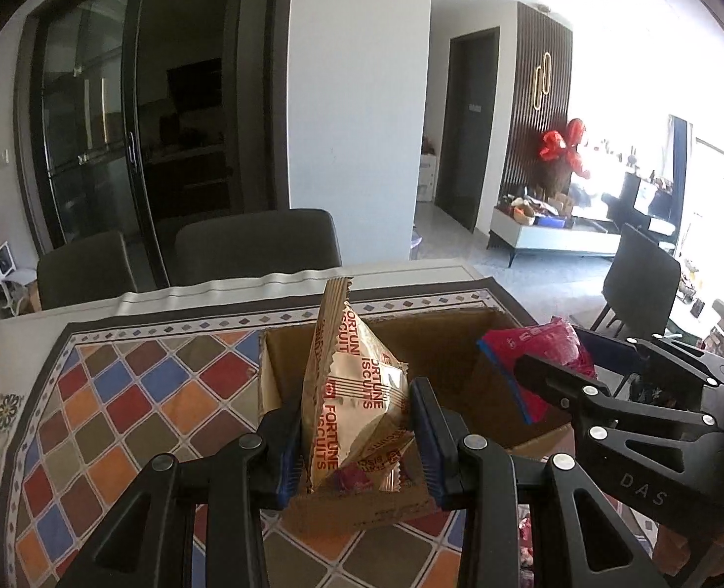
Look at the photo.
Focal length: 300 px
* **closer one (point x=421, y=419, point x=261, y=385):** Point x=421, y=419.
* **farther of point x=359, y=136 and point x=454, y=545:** Point x=359, y=136.
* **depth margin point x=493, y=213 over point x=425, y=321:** 207 centimetres.
